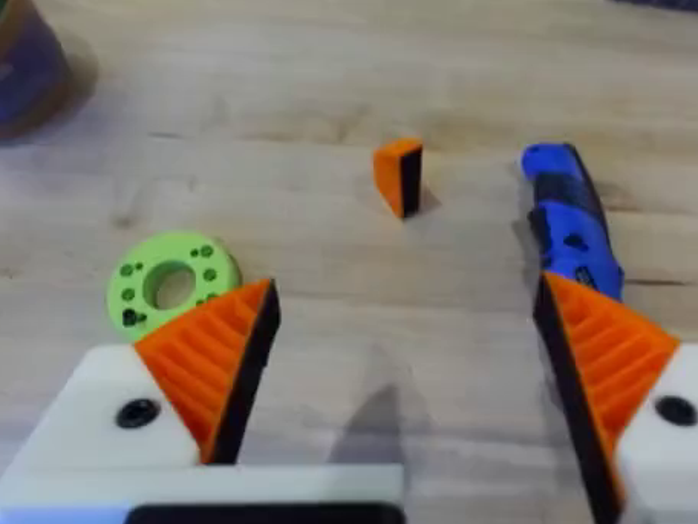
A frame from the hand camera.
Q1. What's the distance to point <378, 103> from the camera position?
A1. Approximately 482 millimetres.

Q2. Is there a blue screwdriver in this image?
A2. Yes

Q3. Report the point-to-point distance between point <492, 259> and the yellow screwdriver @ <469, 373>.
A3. This image doesn't seem to have a yellow screwdriver in it.

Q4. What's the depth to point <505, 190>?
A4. It's roughly 436 millimetres from the lens.

